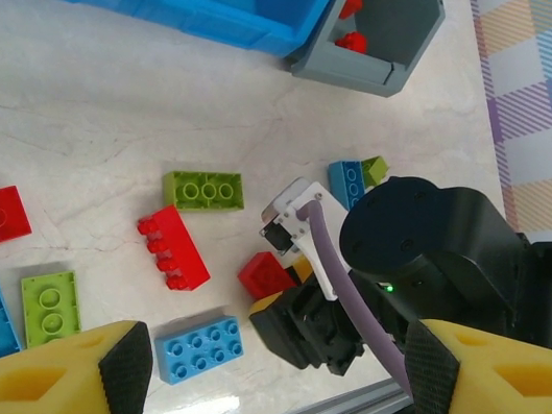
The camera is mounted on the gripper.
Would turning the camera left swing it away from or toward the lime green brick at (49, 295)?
Toward.
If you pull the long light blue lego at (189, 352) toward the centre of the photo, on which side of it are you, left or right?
Right.
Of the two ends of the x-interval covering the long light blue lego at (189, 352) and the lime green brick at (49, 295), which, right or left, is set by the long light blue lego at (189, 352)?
Right.
